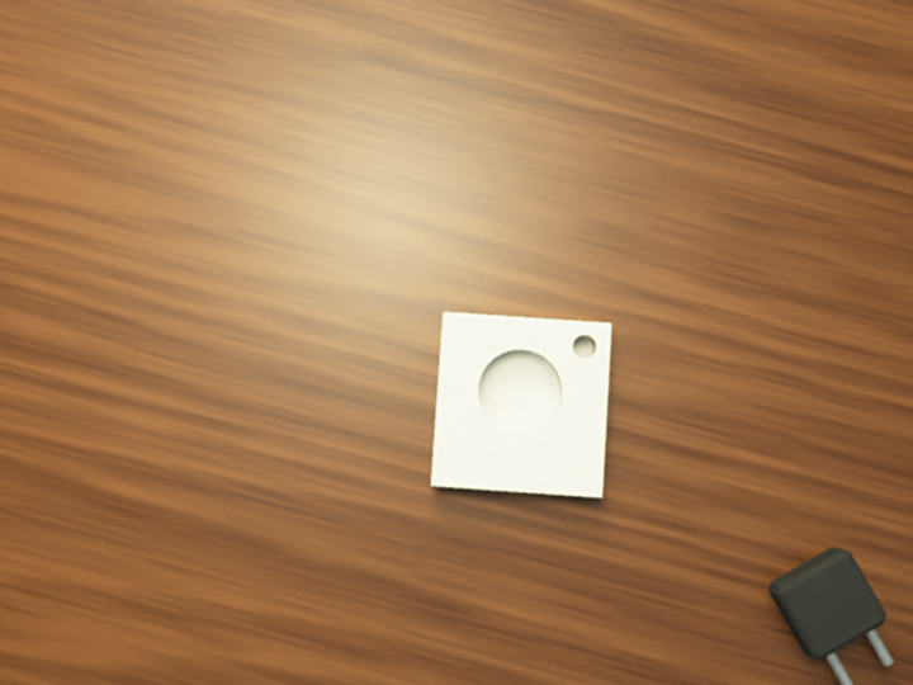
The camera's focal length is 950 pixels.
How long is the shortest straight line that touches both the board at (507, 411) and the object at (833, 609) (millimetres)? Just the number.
79
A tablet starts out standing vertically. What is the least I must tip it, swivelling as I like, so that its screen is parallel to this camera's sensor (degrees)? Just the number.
85
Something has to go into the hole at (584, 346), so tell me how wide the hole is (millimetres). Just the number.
10
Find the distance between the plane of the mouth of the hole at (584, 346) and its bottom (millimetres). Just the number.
12
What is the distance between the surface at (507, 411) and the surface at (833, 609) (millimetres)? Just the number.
152
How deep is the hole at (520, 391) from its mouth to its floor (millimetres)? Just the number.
9
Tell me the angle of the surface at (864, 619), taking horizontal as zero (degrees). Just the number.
0
